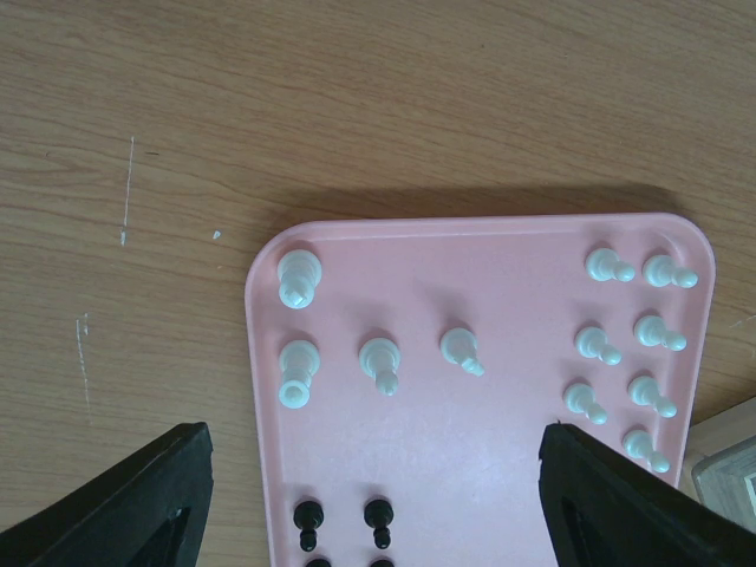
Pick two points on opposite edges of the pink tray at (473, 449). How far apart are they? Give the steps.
Real size: about 22.1 cm
Edges: (254, 398), (696, 387)
Apparent size = sqrt((696 - 254)^2 + (398 - 387)^2) = 442 px
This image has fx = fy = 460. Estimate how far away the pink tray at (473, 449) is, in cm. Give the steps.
Distance from the camera = focal length * real size / apparent size = 460 * 22.1 / 442 = 23.0 cm
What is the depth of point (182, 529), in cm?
8.2
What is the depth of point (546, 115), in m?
0.206
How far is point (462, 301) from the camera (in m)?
0.222
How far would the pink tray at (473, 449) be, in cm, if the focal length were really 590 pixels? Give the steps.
Distance from the camera = focal length * real size / apparent size = 590 * 22.1 / 442 = 29.5 cm
